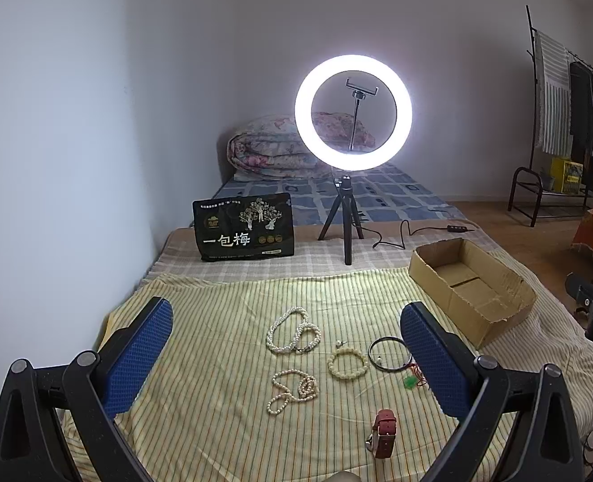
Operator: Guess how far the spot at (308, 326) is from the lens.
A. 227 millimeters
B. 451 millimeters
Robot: B.
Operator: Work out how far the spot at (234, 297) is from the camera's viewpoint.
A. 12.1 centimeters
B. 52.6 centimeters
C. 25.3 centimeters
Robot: B.
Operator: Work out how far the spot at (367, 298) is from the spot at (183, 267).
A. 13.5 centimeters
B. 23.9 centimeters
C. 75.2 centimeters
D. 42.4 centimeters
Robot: D.
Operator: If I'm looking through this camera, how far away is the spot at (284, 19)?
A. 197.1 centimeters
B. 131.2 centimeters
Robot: B.
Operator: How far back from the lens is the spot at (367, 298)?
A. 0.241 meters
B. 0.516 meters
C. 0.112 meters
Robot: B.
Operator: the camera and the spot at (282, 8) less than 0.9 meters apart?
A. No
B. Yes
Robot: A.
